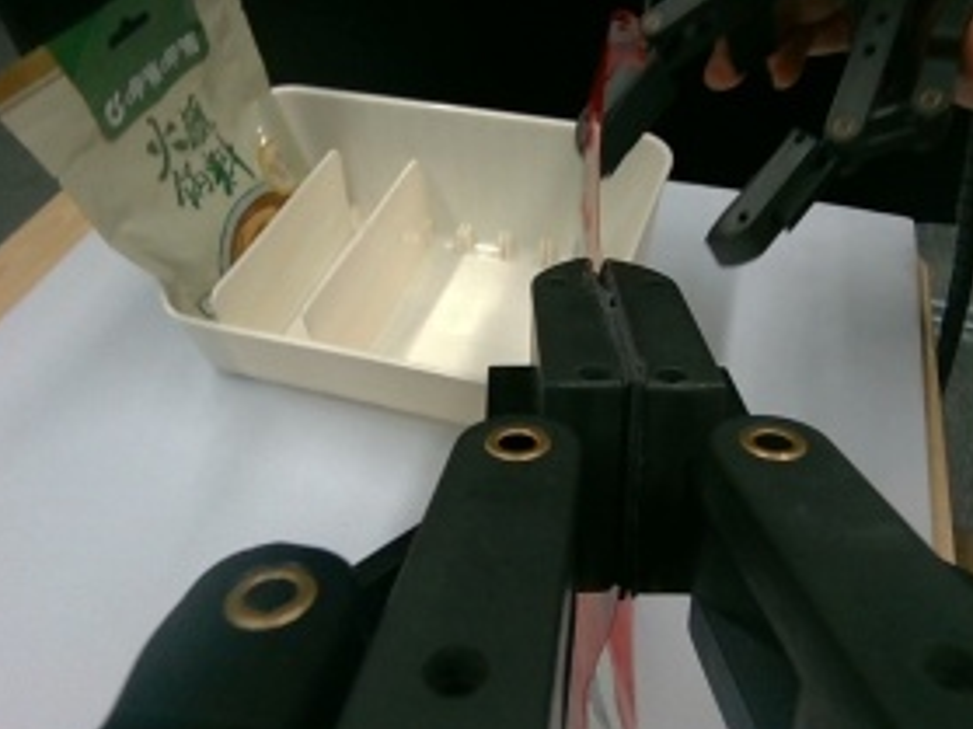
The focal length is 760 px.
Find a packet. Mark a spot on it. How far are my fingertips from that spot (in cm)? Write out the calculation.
Where the fingertips would meet: at (580, 326), depth ≈ 10.8 cm
Packet: at (137, 106), depth ≈ 32.9 cm
Ahead = object depth − fingertip depth = 32.9 − 10.8 = 22.1 cm
Right of the fingertips ≈ -18.4 cm
Down from the fingertips ≈ -10.6 cm
Straight-line distance = √(ahead² + right² + down²) = √(22.1² + (-18.4)² + (-10.6)²) = 30.6 cm
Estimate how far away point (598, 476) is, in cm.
9.0
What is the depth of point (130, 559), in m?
0.332
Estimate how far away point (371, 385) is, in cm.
35.9
